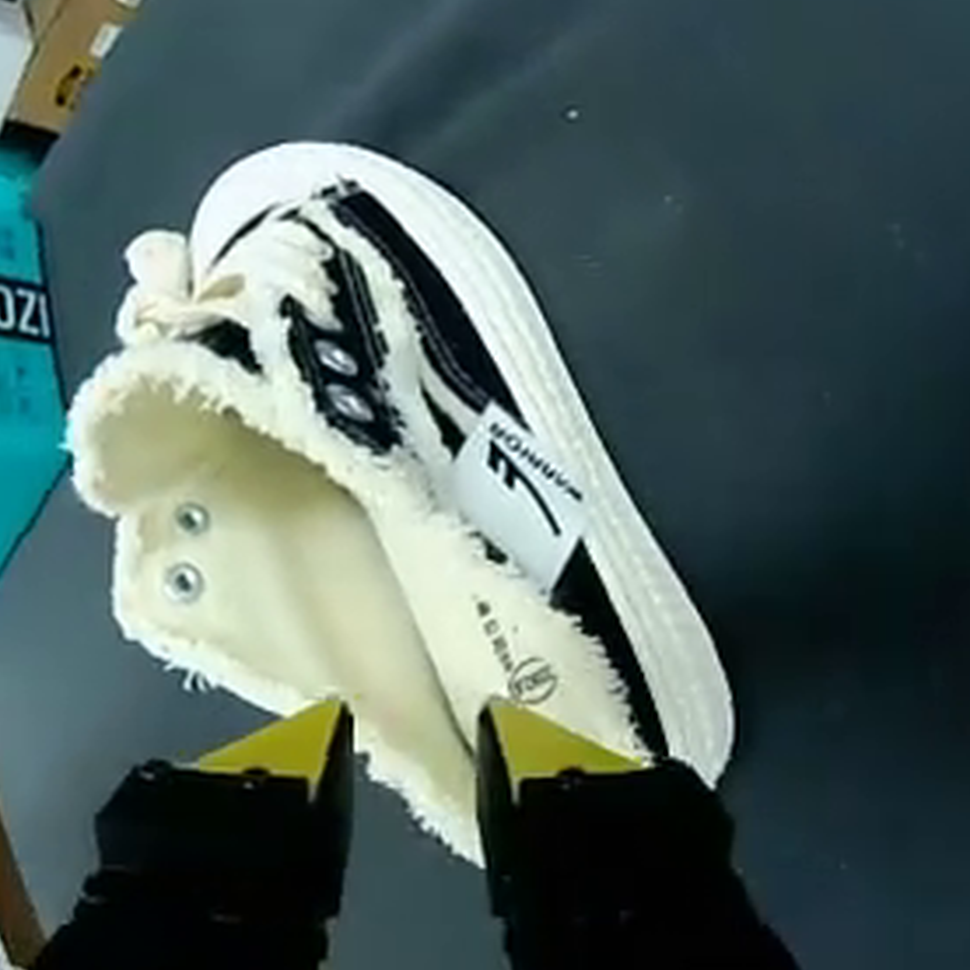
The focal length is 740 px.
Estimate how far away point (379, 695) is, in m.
0.183
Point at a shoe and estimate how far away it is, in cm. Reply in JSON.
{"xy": [334, 442], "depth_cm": 13.3}
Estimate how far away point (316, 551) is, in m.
0.200
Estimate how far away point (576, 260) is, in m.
0.216
